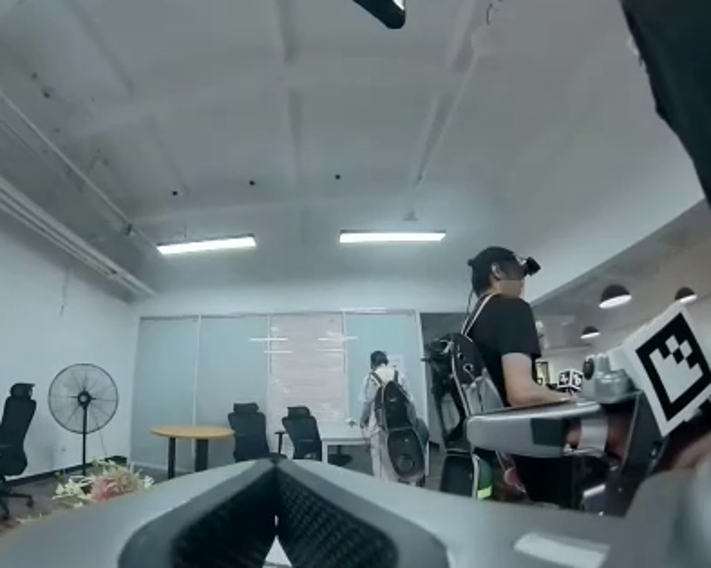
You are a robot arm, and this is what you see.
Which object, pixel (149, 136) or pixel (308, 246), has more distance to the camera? pixel (308, 246)
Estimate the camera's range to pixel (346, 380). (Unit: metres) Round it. 3.9 m
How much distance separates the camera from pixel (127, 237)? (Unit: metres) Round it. 3.5 m
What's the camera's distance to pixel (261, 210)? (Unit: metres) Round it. 3.8 m
